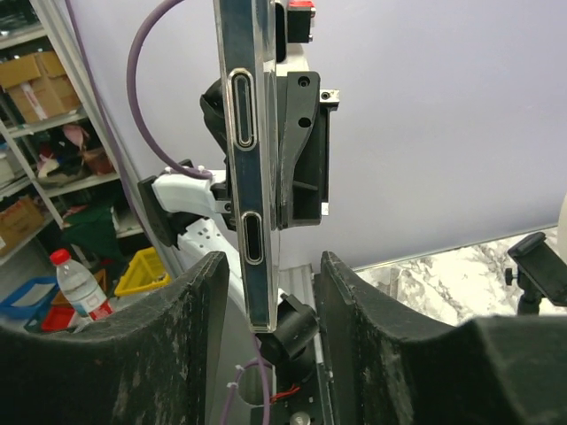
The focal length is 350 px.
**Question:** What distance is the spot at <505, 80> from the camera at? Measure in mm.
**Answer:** Estimated at 645 millimetres.

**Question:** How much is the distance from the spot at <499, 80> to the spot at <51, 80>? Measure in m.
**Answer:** 2.048 metres or so.

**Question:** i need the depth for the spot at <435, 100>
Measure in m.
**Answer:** The spot at <435, 100> sits about 0.660 metres away.

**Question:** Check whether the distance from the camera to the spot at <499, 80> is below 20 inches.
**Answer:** Nope.

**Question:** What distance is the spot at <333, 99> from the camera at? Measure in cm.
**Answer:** It's 24.3 centimetres away.

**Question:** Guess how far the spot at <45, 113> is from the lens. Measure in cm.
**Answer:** Roughly 186.5 centimetres.

